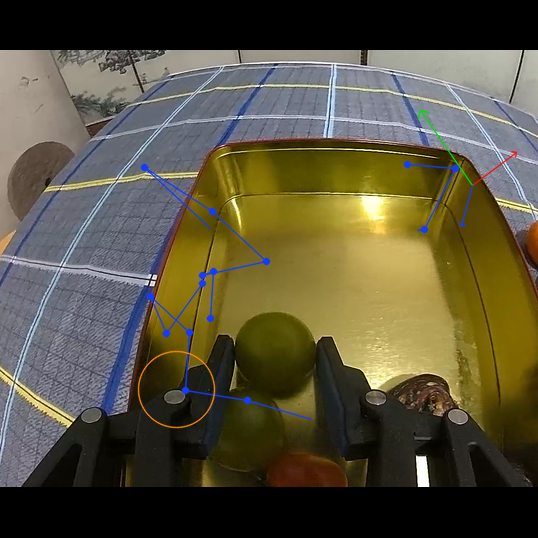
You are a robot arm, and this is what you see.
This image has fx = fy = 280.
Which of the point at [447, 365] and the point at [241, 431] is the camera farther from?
The point at [447, 365] is further away.
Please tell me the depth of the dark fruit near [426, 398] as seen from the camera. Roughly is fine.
Approximately 10 centimeters.
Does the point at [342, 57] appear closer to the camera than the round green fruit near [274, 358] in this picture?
no
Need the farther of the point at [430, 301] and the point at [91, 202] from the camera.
The point at [91, 202].
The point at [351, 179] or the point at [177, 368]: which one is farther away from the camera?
The point at [351, 179], by depth.
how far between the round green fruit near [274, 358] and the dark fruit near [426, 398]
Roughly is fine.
The distance is about 7 centimeters.
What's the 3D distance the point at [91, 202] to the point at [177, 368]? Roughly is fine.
My estimate is 21 centimeters.
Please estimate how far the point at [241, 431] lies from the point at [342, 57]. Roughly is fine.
I'd say 91 centimeters.
